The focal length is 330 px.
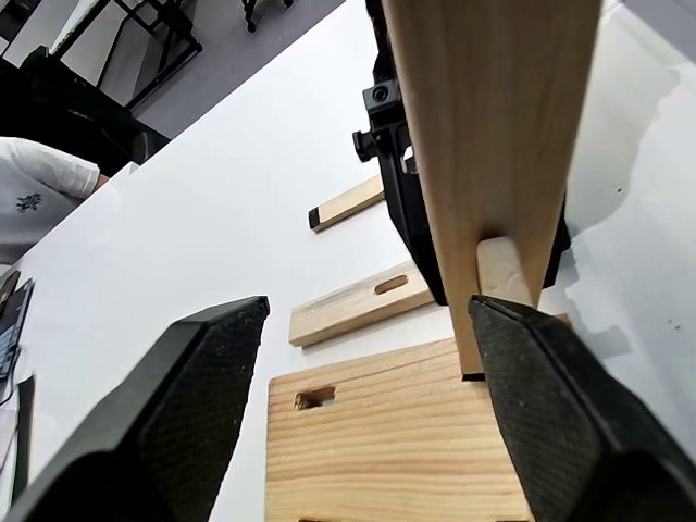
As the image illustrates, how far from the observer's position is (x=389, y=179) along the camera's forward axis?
0.149 meters

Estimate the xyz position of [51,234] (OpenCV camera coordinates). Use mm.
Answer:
(-650, -101, 698)

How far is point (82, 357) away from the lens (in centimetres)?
44.5

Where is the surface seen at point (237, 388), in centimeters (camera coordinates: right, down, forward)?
(-3.0, 2.6, 8.1)

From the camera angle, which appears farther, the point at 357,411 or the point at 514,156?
the point at 357,411

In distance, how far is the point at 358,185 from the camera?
0.307 meters

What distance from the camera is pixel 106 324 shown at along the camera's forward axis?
0.447 metres

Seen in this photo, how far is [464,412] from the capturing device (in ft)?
0.604

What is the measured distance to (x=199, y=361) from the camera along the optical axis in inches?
2.53

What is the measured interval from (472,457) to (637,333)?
110mm

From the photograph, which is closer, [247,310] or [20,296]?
[247,310]

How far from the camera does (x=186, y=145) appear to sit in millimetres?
538

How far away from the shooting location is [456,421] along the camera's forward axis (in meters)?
0.184

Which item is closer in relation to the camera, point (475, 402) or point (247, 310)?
point (247, 310)

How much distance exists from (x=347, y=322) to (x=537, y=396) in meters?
0.190

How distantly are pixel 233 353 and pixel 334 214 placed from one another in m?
0.243

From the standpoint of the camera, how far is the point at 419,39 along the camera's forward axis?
6.7 cm

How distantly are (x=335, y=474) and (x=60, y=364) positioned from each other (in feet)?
1.580

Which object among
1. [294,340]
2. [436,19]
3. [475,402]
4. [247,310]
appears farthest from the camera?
[294,340]

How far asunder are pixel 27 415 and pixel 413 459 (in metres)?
0.569

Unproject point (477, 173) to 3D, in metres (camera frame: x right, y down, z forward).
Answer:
(0.033, -0.030, 0.091)

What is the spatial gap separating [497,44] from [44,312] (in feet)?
2.446

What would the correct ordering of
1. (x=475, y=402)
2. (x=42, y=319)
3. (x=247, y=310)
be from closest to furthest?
(x=247, y=310) < (x=475, y=402) < (x=42, y=319)
